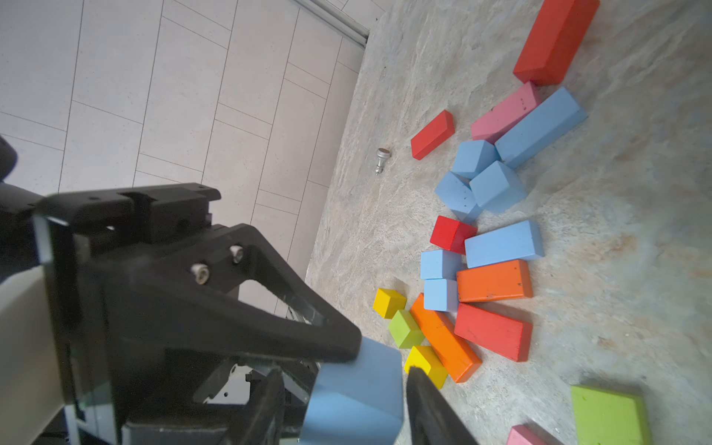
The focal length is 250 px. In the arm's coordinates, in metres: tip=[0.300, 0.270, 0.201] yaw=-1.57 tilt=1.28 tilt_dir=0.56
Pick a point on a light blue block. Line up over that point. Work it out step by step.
Light blue block: at (358, 400)
Where the gripper would land: (346, 378)
Gap right in the picture ≈ 0.012 m
Gap up in the picture ≈ -0.006 m
Picture right, in the arm's axes = (cos(yaw), sin(yaw)) = (cos(-1.57), sin(-1.57)) = (0.001, -1.000)
Picture up, in the arm's axes = (-sin(yaw), cos(yaw)) = (1.000, 0.001)
Move = gap right × picture right + gap up × picture up = 0.012 × (0.001, -1.000) + (-0.006) × (1.000, 0.001) = (-0.006, -0.012) m
Target = tip + move = (0.300, 0.270) + (-0.006, -0.012) = (0.294, 0.258) m
Distance to move = √((-0.006)² + (-0.012)²) = 0.013 m
Lined up already (within 0.02 m)? 0.013 < 0.02, so yes
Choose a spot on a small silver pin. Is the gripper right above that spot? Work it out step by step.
Small silver pin: at (381, 158)
Where the gripper would land: (346, 378)
Gap right in the picture ≈ -0.166 m (measured parallel to the ground, though from here the point appears right of the landing spot)
Gap up in the picture ≈ 0.322 m
Picture right, in the arm's axes = (cos(yaw), sin(yaw)) = (cos(-1.57), sin(-1.57)) = (0.001, -1.000)
Picture up, in the arm's axes = (-sin(yaw), cos(yaw)) = (1.000, 0.001)
Move = gap right × picture right + gap up × picture up = -0.166 × (0.001, -1.000) + 0.322 × (1.000, 0.001) = (0.322, 0.166) m
Target = tip + move = (0.300, 0.270) + (0.322, 0.166) = (0.622, 0.436) m
Distance to move = √(0.322² + 0.166²) = 0.362 m
Lined up (within 0.02 m)? 0.362 ≥ 0.02, so no
